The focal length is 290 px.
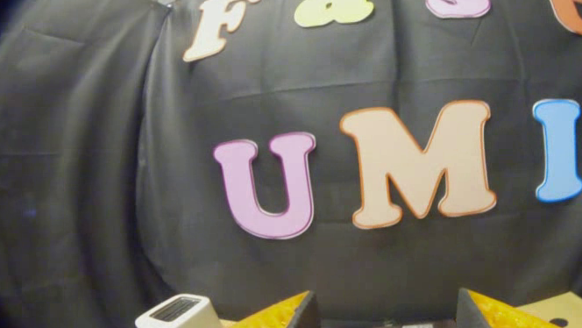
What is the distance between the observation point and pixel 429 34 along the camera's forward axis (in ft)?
2.040

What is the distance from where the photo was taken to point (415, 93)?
61.5cm

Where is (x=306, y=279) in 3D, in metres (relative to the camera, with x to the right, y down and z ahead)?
(0.022, 0.342, 0.702)

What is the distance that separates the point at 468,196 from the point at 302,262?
455 mm

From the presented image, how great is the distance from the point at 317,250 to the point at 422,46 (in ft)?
2.143

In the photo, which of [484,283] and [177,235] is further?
[177,235]

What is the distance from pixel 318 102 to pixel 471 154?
39.8 centimetres

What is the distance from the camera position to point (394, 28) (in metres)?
0.659

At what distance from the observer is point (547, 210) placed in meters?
0.488

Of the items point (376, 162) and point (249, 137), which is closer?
point (376, 162)

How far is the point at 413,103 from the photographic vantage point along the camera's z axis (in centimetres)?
61.4

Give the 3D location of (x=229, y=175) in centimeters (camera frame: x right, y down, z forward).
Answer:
(-17.5, 3.5, 79.2)

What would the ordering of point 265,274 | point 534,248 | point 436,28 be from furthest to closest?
point 265,274
point 436,28
point 534,248

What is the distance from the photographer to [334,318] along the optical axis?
0.677 meters

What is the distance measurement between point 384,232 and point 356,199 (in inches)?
4.43

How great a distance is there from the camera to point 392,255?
2.033ft

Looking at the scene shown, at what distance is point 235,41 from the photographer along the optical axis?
0.849m

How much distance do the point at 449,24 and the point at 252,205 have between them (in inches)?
30.15

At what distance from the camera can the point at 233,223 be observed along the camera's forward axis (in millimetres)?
789

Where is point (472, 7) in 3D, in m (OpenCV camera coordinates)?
(0.462, -0.545, 0.591)

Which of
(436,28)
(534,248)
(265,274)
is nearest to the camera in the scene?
(534,248)

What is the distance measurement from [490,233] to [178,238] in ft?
2.991

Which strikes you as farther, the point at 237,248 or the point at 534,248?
the point at 237,248
